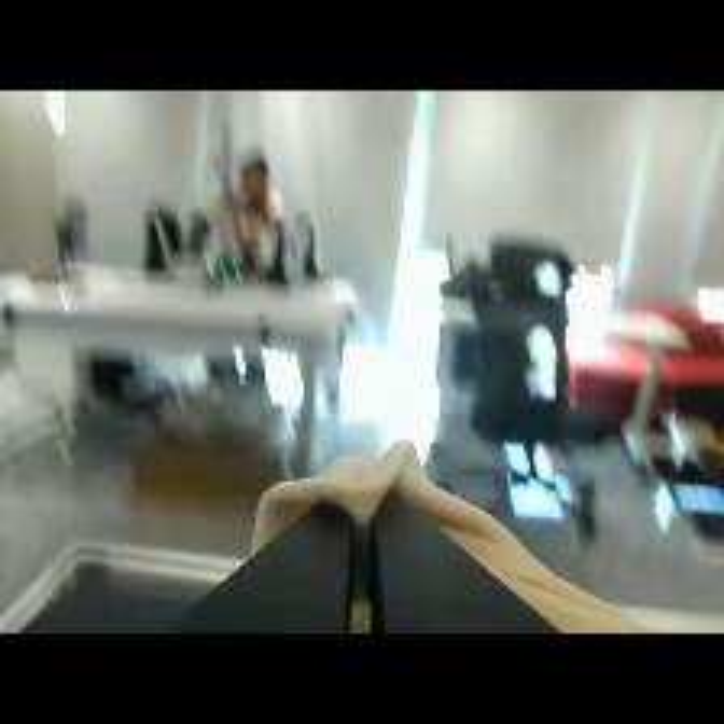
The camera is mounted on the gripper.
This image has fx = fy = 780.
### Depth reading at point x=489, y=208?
about 2.42 m

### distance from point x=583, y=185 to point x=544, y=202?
about 0.13 m

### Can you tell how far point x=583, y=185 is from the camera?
about 2.42 m

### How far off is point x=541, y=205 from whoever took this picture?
about 2.42 m

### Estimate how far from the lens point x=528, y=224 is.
about 2.42 m

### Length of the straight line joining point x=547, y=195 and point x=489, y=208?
about 0.19 m

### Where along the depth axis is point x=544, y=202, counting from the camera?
about 2.42 m

